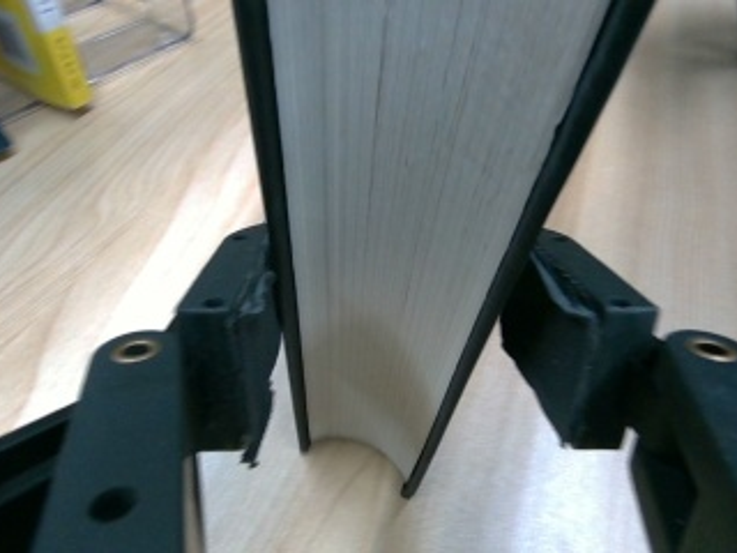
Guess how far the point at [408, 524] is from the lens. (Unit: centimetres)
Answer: It's about 14.0cm away.
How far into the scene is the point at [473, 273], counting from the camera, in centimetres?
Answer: The camera is 7.4cm from the point at [473, 273].
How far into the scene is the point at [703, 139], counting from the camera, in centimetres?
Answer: 26.3cm from the camera.
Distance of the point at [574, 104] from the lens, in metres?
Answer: I'd estimate 0.054m.
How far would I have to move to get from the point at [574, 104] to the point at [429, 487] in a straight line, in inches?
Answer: Looks like 4.8in.
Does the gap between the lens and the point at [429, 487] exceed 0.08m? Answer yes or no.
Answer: yes
